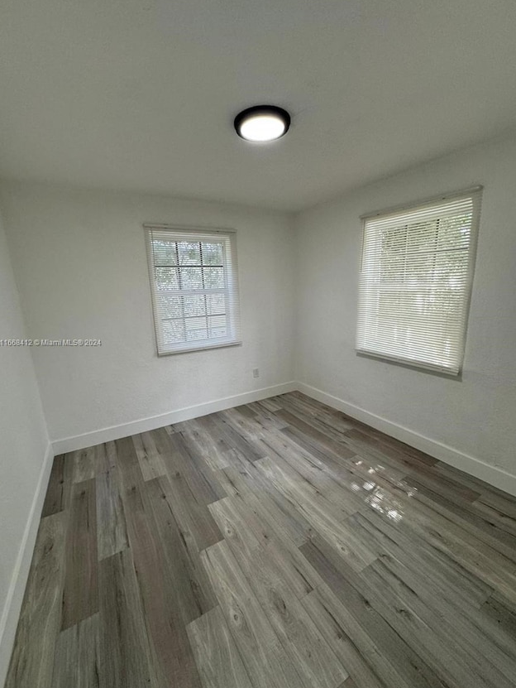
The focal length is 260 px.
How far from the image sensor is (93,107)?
126cm

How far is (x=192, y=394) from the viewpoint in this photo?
308cm

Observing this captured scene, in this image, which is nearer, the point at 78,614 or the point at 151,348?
the point at 78,614

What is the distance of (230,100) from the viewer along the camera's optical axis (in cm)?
127

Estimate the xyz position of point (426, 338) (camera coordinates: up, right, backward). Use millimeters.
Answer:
(50, 1409, -2213)

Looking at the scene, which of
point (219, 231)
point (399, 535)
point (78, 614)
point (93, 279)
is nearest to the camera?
point (78, 614)

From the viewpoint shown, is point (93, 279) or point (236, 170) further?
point (93, 279)

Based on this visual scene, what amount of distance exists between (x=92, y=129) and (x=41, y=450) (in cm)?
231

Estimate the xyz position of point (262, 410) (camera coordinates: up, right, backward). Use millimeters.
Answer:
(-809, 55, -3245)

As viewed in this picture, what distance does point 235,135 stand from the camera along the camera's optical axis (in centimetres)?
154

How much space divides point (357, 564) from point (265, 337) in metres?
2.45

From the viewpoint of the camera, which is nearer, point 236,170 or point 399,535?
point 399,535

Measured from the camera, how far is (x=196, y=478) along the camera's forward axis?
6.95 ft

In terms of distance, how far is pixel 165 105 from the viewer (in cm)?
128

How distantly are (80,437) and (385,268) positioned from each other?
3.29 meters

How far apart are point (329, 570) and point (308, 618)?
0.82ft

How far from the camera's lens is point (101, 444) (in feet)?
8.59

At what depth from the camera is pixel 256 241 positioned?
3.17m

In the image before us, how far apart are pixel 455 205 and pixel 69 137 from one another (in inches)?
101

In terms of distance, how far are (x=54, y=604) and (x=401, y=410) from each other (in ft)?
8.86

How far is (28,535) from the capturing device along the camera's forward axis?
1529mm

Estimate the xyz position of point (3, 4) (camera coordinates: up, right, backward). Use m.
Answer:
(1.03, -0.77, -0.80)

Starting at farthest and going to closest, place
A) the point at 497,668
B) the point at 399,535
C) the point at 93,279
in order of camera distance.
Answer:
the point at 93,279
the point at 399,535
the point at 497,668
